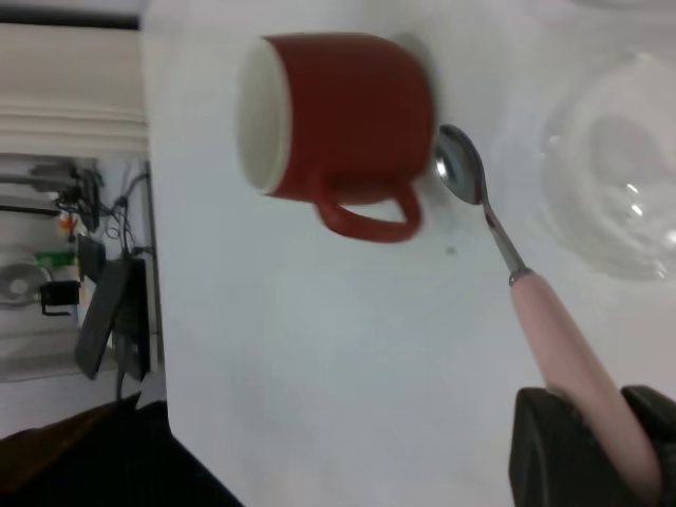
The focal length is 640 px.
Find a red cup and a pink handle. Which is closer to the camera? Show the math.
Red cup: pixel (334, 106), depth ≈ 31.4 cm
Pink handle: pixel (571, 369), depth ≈ 12.0 cm
Depths: 12.0 < 31.4
Closer to the camera: pink handle
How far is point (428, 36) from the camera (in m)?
0.350
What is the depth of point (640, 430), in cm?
11.1
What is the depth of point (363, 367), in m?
0.444
